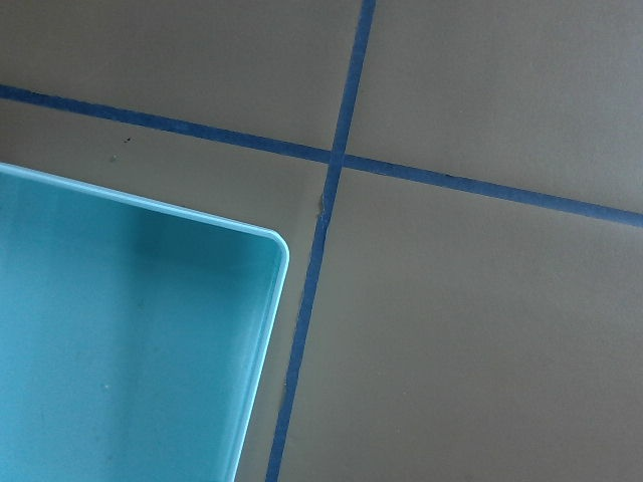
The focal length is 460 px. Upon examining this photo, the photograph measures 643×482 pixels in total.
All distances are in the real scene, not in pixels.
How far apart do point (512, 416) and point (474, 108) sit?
0.250m

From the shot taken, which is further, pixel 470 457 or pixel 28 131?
pixel 470 457

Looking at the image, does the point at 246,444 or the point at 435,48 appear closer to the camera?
the point at 435,48

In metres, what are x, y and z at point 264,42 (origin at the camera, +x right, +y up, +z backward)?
(-0.044, 0.150, -0.353)

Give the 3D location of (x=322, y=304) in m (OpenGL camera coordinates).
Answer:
(-0.001, -0.052, -0.371)

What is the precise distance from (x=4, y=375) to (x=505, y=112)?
447 mm

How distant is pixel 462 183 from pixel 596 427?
9.12 inches

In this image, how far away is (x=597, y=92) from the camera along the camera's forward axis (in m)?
0.359

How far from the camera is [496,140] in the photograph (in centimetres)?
36.1

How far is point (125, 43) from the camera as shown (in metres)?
0.352

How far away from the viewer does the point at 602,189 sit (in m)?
0.366

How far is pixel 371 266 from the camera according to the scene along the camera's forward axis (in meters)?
0.369

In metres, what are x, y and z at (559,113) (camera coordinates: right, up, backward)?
(0.183, 0.098, -0.360)

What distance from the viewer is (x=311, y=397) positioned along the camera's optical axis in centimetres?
37.8

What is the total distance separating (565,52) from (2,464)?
0.556 metres

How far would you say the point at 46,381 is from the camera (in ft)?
1.216

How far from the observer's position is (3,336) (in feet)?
1.206

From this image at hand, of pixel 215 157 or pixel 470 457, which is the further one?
pixel 470 457

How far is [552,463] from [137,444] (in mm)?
342

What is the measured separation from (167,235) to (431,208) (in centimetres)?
20.8

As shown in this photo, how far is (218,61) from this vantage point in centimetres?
35.4
